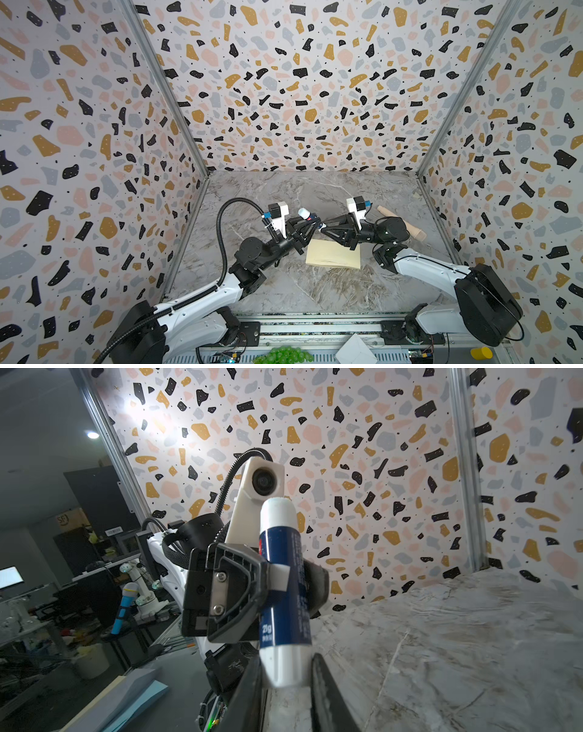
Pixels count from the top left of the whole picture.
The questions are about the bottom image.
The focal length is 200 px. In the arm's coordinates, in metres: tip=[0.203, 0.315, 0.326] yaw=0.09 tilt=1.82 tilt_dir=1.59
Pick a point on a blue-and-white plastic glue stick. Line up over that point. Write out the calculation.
Blue-and-white plastic glue stick: at (284, 544)
Where the gripper would land: (284, 664)
Error right in the image ~ 0.013 m
Error up in the image ~ 0.026 m
Image right, in the arm's axes = (cos(yaw), sin(yaw)) = (cos(0.09), sin(0.09)) = (0.996, 0.090)
Image up, in the arm's axes = (-sin(yaw), cos(yaw)) = (-0.090, 0.996)
Move = error right * image right + error up * image up = 0.013 * (0.996, 0.090) + 0.026 * (-0.090, 0.996) = (0.011, 0.027) m
Goal = tip + move = (0.203, 0.315) + (0.011, 0.027) = (0.214, 0.342) m
Length of the move = sqrt(0.011**2 + 0.027**2) = 0.029 m
Lined up to begin with (within 0.02 m)? 0.029 >= 0.02, so no
